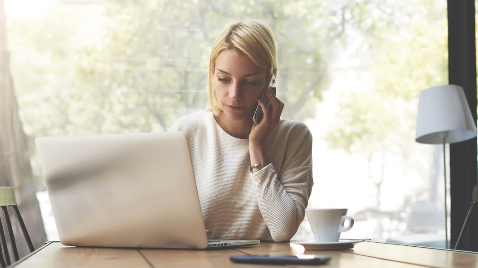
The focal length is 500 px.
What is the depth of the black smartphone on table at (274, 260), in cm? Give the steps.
Opposite edges: (229, 260), (330, 260)
Actual size: about 15.3 cm
Size in pixels = 330 - 229 = 101 px
Depth = focal length * actual size / size in pixels = 500 * 15.3 / 101 = 75.7 cm
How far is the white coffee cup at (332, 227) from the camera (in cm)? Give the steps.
Opposite edges: (309, 223), (353, 223)
Actual size: about 9.8 cm
Size in pixels = 353 - 309 = 44 px
Depth = focal length * actual size / size in pixels = 500 * 9.8 / 44 = 111.4 cm
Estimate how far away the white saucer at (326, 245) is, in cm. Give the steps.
Opposite edges: (292, 242), (368, 240)
Actual size: about 15.9 cm
Size in pixels = sqrt((368 - 292)^2 + (242 - 240)^2) = 76 px
Depth = focal length * actual size / size in pixels = 500 * 15.9 / 76 = 104.6 cm
